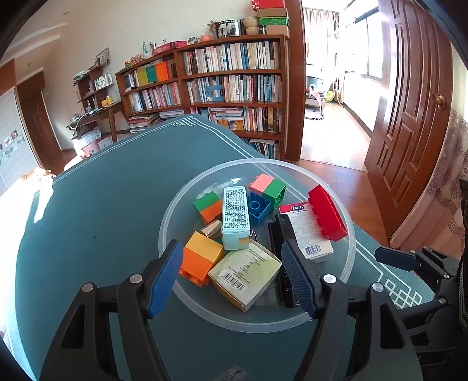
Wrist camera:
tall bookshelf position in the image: (234,85)
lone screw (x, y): Lone screw not found
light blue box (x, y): (235,217)
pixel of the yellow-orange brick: (202,256)
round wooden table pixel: Not found
